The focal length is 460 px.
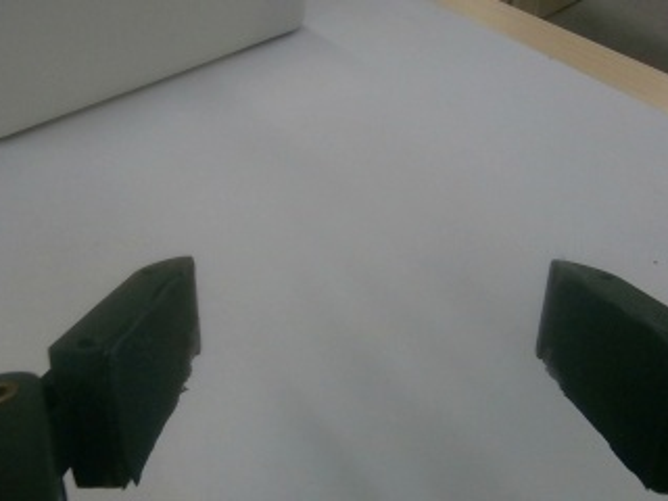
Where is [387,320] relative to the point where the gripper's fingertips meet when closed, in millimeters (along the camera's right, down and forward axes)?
(18, 27, 103)

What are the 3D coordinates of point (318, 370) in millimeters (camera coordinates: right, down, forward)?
(-7, 53, 200)

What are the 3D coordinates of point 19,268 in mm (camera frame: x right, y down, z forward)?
(-162, 9, 229)

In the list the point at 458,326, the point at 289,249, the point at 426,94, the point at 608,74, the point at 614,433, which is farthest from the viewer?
the point at 608,74

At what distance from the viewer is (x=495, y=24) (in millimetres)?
441

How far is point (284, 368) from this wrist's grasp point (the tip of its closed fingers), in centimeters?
10.3

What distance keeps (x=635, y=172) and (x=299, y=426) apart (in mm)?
254

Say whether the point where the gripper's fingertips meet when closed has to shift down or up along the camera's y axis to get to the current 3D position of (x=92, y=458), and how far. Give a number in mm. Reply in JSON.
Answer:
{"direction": "down", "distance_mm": 24}

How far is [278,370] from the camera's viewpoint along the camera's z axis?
7.85 inches

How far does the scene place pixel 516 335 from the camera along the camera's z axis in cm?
21.2

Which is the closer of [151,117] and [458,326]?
[458,326]

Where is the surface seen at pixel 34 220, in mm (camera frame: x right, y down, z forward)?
(-167, -17, 249)

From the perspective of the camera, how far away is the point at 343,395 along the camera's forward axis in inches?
7.62

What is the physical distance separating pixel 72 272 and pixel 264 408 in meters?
0.124

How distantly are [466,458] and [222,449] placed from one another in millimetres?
97

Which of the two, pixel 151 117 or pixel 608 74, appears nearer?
pixel 151 117

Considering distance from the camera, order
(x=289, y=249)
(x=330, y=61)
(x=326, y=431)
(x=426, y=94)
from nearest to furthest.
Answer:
1. (x=326, y=431)
2. (x=289, y=249)
3. (x=426, y=94)
4. (x=330, y=61)

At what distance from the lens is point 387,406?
191 mm

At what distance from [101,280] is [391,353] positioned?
0.148 m

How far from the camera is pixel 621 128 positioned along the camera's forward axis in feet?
1.016

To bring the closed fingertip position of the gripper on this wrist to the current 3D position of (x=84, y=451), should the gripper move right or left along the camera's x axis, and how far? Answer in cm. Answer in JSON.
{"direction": "left", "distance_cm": 4.4}

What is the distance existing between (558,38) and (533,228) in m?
0.273

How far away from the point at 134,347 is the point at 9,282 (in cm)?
20.4

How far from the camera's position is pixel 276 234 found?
9.69 inches

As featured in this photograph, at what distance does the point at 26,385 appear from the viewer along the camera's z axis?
6.3 centimetres

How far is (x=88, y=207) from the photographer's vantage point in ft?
0.837

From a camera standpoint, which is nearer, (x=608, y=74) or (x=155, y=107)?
(x=155, y=107)
